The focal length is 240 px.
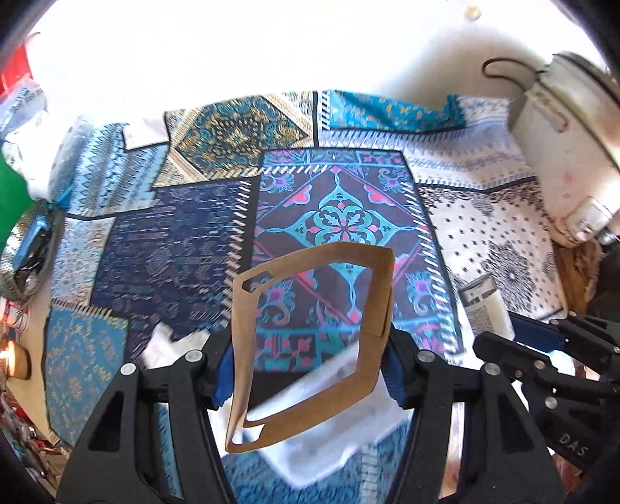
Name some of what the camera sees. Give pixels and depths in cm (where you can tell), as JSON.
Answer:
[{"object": "brown cardboard sleeve", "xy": [378, 294], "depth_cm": 8.8}, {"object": "bottle", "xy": [482, 306], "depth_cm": 10.9}, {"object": "white plastic tray", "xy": [329, 442], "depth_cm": 14.1}, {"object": "white appliance", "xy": [569, 155]}]

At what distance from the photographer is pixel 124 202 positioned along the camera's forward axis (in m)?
0.26

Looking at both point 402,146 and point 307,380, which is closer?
point 307,380

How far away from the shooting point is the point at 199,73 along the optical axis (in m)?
0.25

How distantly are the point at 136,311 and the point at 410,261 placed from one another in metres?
0.28

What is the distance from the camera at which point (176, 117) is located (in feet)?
0.91

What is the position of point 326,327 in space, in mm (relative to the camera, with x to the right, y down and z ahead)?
(13, 64, 192)

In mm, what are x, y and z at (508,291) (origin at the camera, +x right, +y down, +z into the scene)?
(230, 48, 203)

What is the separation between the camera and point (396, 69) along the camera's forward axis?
0.835 feet

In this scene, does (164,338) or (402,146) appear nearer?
(164,338)

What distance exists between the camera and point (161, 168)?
291 mm

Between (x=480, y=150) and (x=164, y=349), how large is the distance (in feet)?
1.42

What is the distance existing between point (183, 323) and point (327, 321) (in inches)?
5.12

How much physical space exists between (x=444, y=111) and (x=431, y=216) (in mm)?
175

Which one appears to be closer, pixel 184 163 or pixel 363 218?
pixel 363 218

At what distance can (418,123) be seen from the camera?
0.968ft

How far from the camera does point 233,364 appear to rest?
3.25 inches

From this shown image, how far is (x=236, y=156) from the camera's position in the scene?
0.971ft
